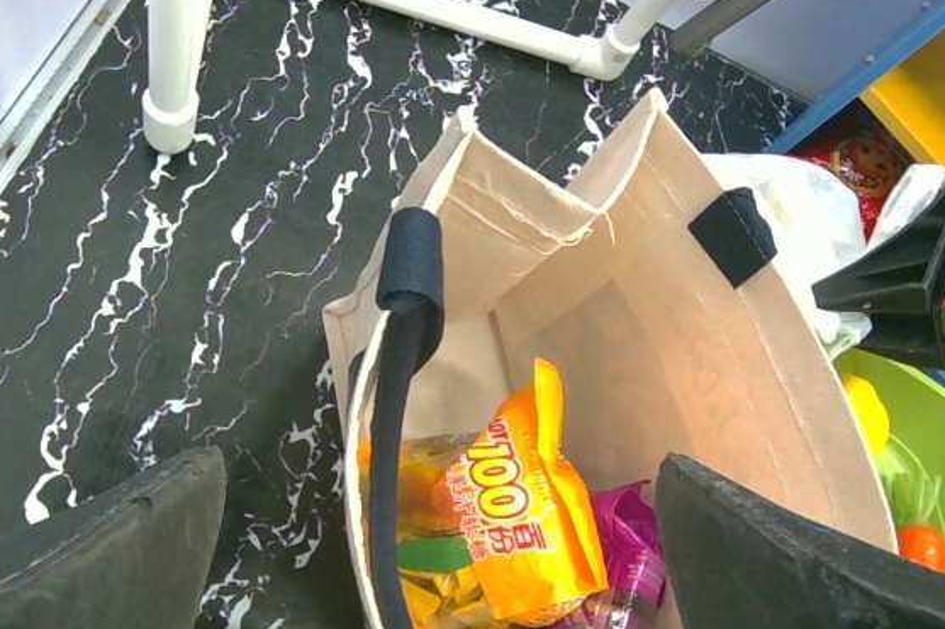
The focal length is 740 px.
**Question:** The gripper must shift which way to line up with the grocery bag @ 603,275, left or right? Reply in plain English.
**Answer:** Right, that's it.

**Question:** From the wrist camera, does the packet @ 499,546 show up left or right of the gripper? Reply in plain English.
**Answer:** Right for the packet @ 499,546.

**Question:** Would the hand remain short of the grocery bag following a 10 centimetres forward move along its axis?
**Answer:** Yes

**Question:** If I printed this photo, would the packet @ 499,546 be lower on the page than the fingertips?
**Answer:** Yes.

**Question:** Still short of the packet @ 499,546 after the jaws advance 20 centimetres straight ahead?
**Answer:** No

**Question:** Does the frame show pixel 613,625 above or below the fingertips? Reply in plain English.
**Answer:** Pixel 613,625 appears below the fingertips in the frame.

